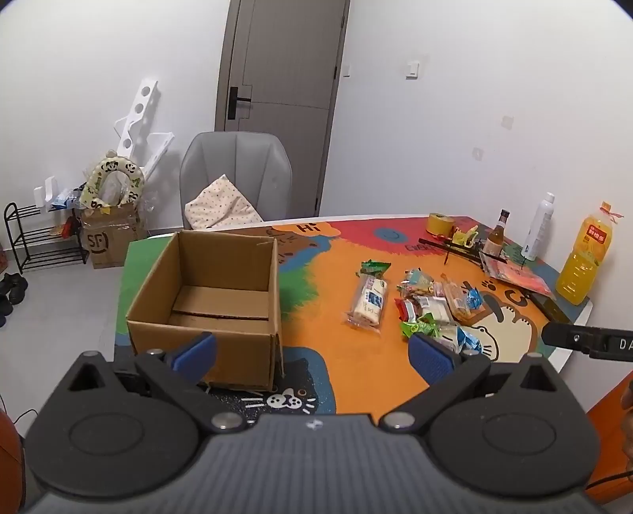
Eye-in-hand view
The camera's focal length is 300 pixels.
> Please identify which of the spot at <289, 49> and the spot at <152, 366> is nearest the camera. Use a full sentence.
Of the spot at <289, 49> and the spot at <152, 366>, the camera is closer to the spot at <152, 366>.
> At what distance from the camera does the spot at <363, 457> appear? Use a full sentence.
In this image, the depth of the spot at <363, 457> is roughly 4.7 cm.
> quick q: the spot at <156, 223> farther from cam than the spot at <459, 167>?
Yes.
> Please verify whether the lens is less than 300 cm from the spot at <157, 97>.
Yes.
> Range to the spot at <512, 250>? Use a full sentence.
Judging by eye, the spot at <512, 250> is 84.1 cm from the camera.
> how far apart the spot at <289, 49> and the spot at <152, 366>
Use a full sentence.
The distance of the spot at <289, 49> from the spot at <152, 366> is about 221.6 cm.
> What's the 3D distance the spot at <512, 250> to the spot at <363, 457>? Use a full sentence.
A straight line from the spot at <512, 250> to the spot at <363, 457> would be 104.1 cm long.
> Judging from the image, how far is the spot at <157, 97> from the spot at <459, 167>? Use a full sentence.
The distance of the spot at <157, 97> from the spot at <459, 167> is about 180.9 cm.
